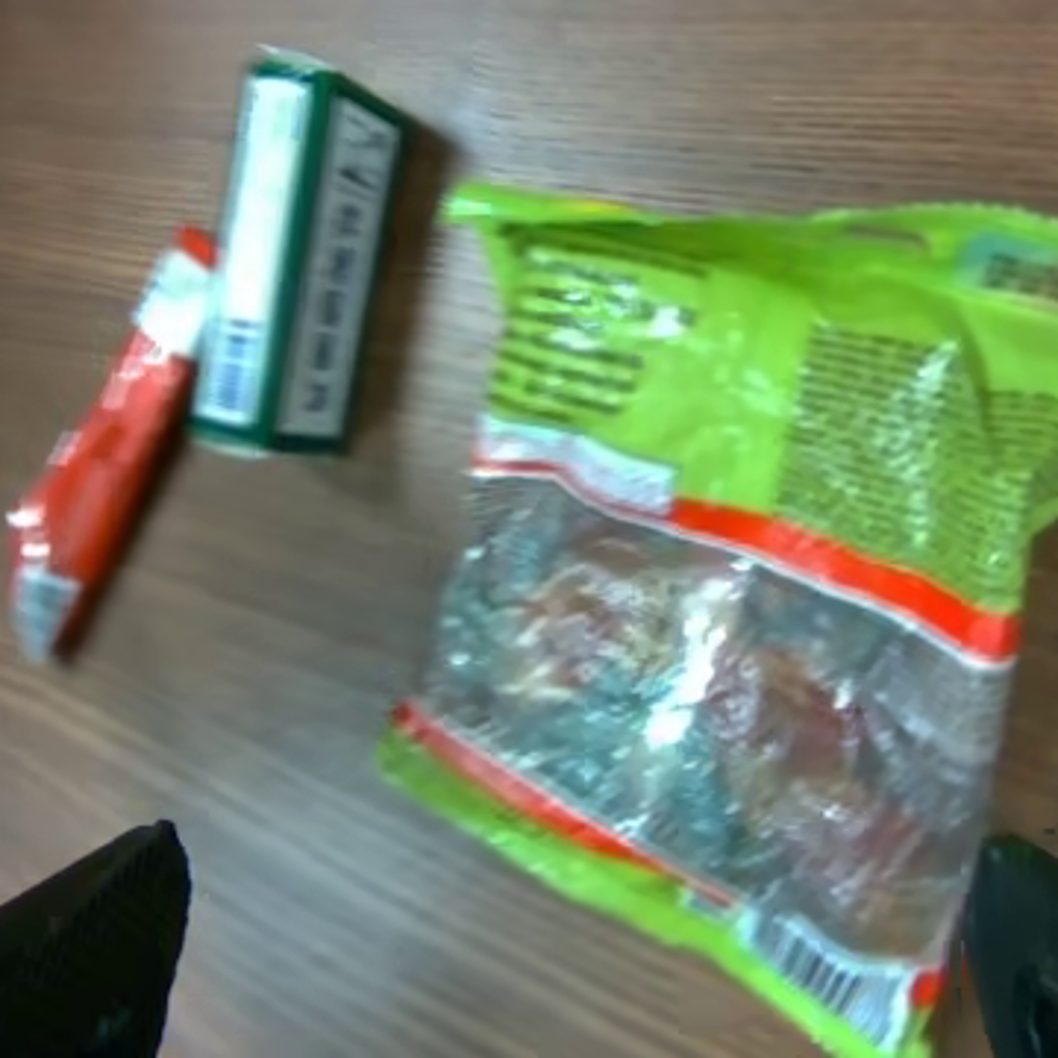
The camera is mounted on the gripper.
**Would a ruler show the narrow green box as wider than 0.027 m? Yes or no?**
yes

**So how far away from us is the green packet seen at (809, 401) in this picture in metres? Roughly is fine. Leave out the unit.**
0.17

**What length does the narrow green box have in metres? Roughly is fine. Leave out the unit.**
0.09

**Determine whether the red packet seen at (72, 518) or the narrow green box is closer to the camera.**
narrow green box

